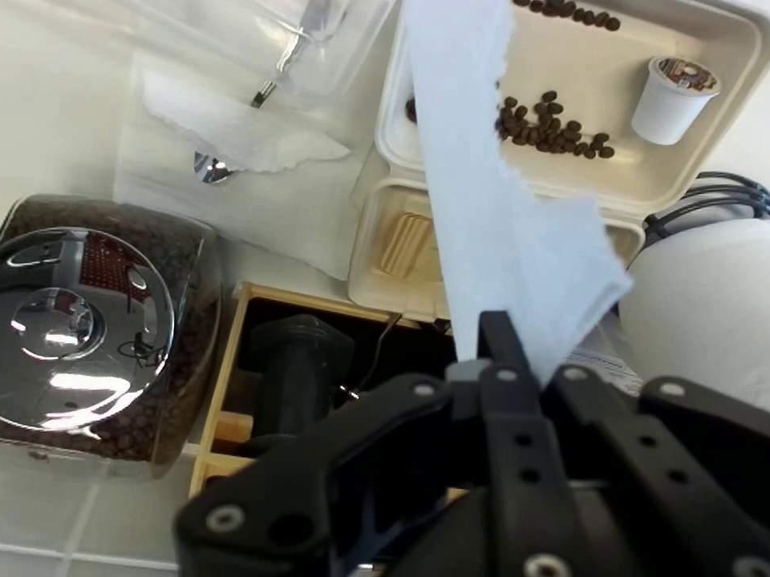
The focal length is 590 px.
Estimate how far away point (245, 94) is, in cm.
42.9
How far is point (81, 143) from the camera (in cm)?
45.5
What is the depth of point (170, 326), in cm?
39.1
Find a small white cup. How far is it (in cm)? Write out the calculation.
Pixel: (666, 103)
Edge pixels: (642, 93), (701, 111)
Size in the image = sqrt((701 - 642)^2 + (111 - 93)^2) = 62 px
Real size: about 4.1 cm
Distance = focal length * real size / size in the image = 590 * 4.1 / 62 = 39.0 cm
